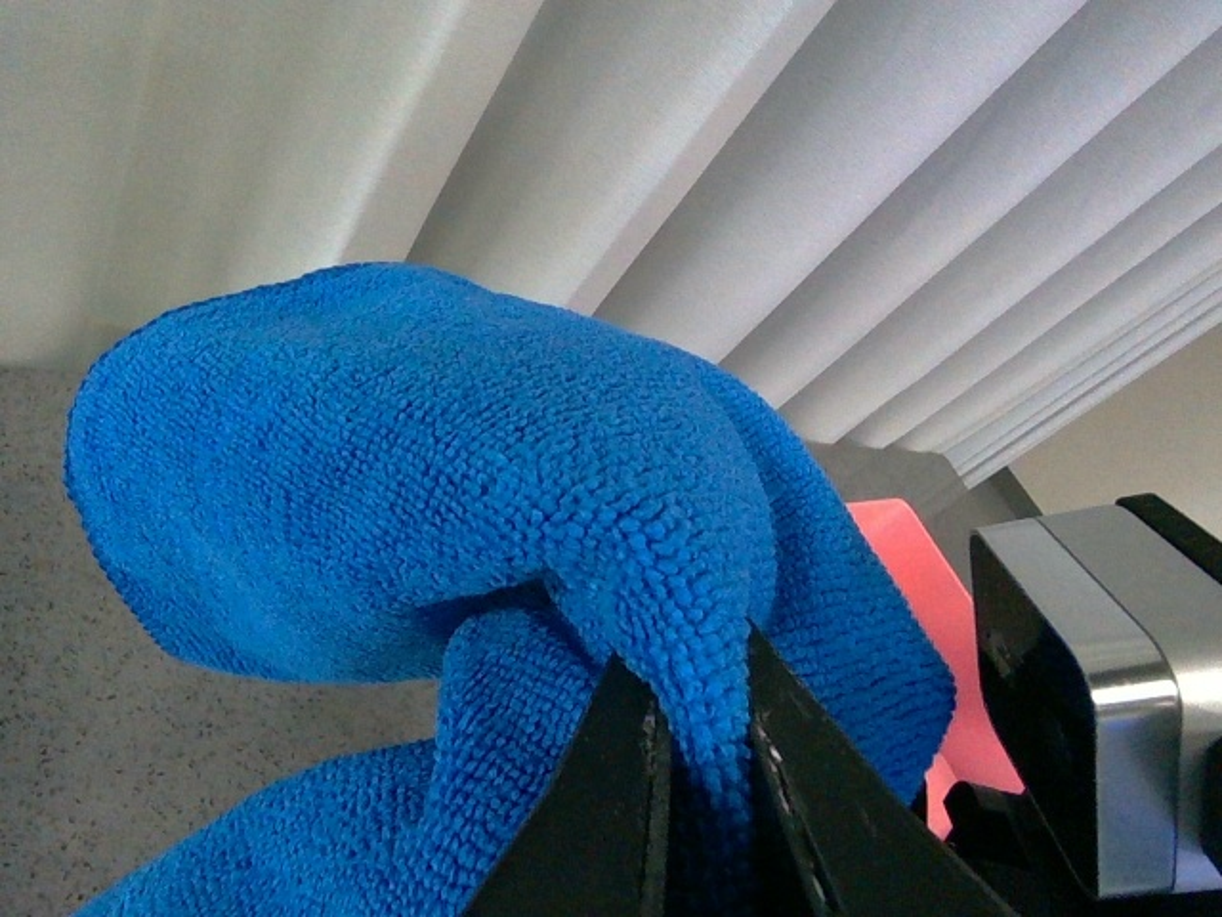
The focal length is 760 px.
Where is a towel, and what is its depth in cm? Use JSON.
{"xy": [422, 480], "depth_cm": 9.8}
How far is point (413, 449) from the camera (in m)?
0.10
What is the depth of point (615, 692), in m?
0.08
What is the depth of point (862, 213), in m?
0.57
